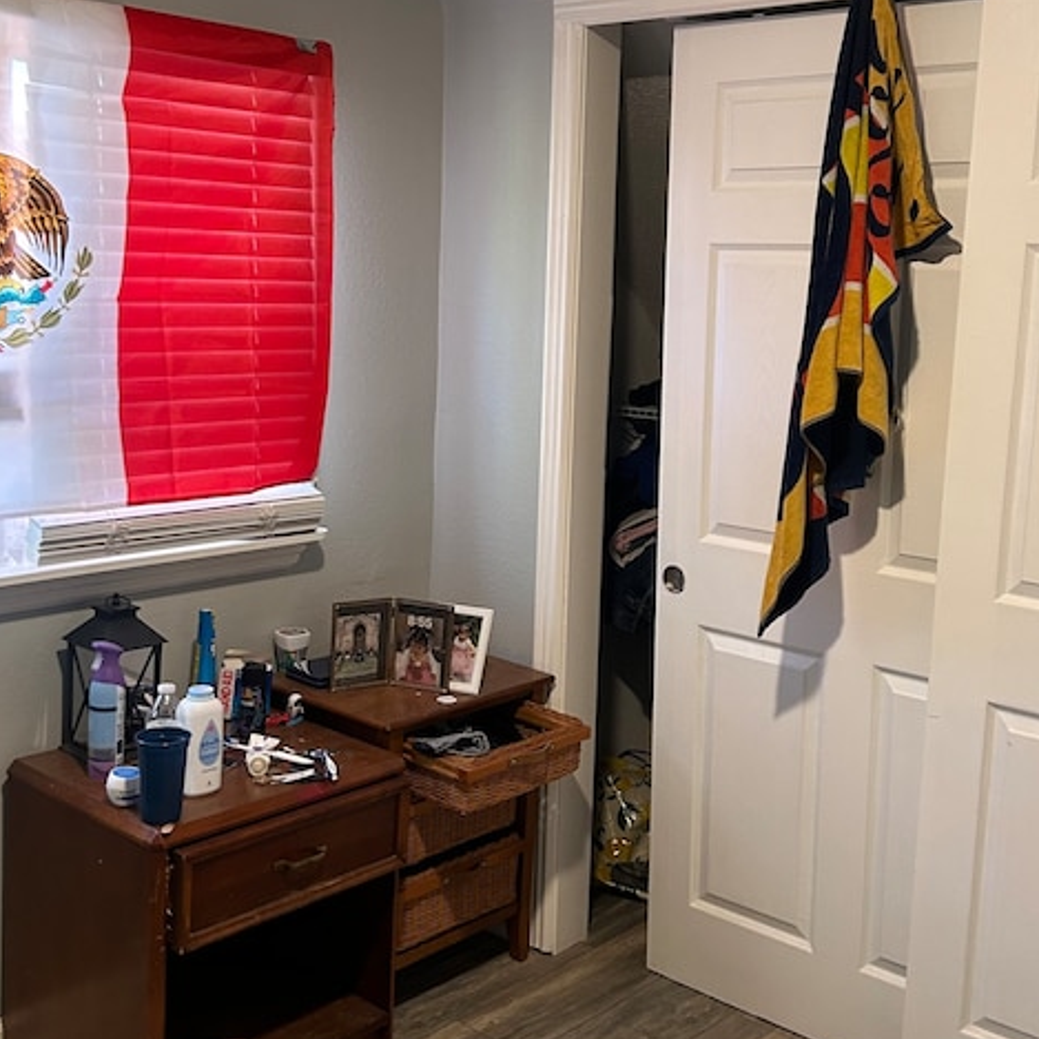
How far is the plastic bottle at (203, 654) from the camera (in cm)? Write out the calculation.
Edge pixels: (208, 609), (204, 685)
Physical span ≈ 14.6 cm
Apparent span = √((208 − 204)² + (685 − 609)²) = 76 px
Focal length ≈ 1450 px
Depth = focal length × physical span ÷ apparent span = 1450 × 14.6 ÷ 76 = 278.6 cm
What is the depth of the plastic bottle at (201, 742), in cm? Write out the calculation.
Edge pixels: (195, 684), (208, 796)
Physical span ≈ 19.4 cm
Apparent span = √((208 − 195)² + (796 − 684)²) = 113 px
Depth = focal length × physical span ÷ apparent span = 1450 × 19.4 ÷ 113 = 248.9 cm
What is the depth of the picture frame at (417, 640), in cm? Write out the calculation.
Edge pixels: (420, 602), (420, 689)
Physical span ≈ 18.3 cm
Apparent span = 689 − 602 = 87 px
Depth = focal length × physical span ÷ apparent span = 1450 × 18.3 ÷ 87 = 305.0 cm
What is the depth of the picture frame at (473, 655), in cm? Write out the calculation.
Edge pixels: (473, 605), (465, 695)
Physical span ≈ 18.8 cm
Apparent span = √((473 − 465)² + (695 − 605)²) = 90 px
Depth = focal length × physical span ÷ apparent span = 1450 × 18.8 ÷ 90 = 302.9 cm
